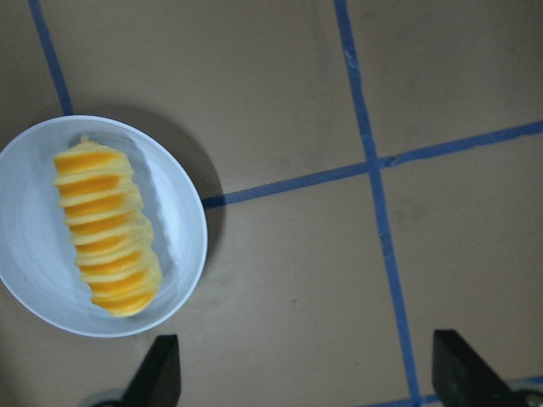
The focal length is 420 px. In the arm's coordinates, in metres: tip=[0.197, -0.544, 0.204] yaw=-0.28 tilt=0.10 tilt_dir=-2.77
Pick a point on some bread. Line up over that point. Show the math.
Bread: pixel (102, 200)
Where the gripper would land: (305, 219)
Gap right in the picture ~ -0.163 m
Gap up in the picture ~ 0.026 m
Picture right, in the arm's axes = (cos(yaw), sin(yaw)) = (cos(-0.28), sin(-0.28)) = (0.961, -0.276)
Picture up, in the arm's axes = (-sin(yaw), cos(yaw)) = (0.276, 0.961)
Move = gap right * picture right + gap up * picture up = -0.163 * (0.961, -0.276) + 0.026 * (0.276, 0.961) = (-0.149, 0.070) m
Goal = tip + move = (0.197, -0.544) + (-0.149, 0.070) = (0.048, -0.474) m
Distance to move = sqrt((-0.149)**2 + 0.070**2) = 0.165 m
Lined up before moving (within 0.02 m)? 0.165 >= 0.02, so no
